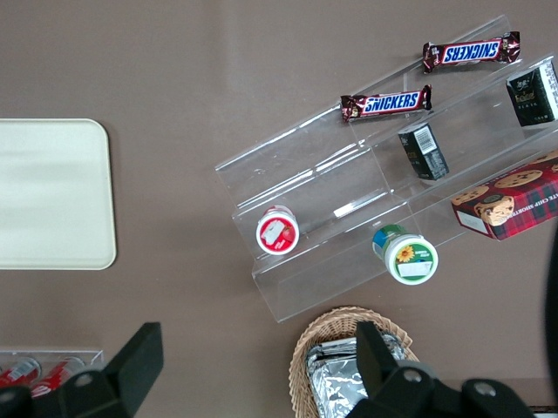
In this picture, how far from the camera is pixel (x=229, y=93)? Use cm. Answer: 55 cm.
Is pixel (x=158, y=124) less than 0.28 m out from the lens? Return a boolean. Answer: False
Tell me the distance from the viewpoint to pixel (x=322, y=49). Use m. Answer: 0.54 m.
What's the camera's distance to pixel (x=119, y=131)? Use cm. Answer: 57 cm.
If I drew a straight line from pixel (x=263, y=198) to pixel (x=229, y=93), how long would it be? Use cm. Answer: 18 cm.
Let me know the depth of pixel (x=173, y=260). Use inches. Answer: 24 in.
